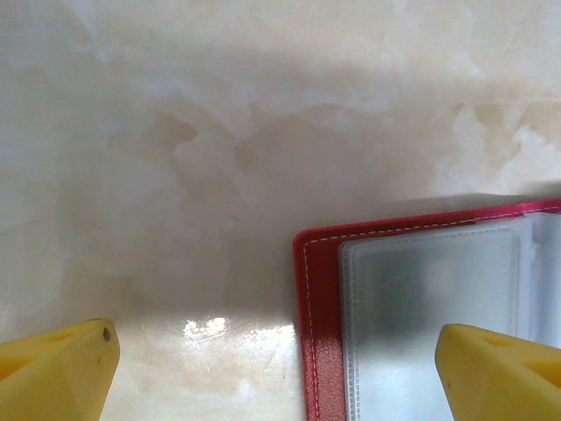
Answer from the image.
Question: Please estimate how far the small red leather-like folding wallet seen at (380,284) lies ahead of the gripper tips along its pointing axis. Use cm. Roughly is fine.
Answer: 2 cm

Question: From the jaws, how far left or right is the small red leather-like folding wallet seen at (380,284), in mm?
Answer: Right 32 mm

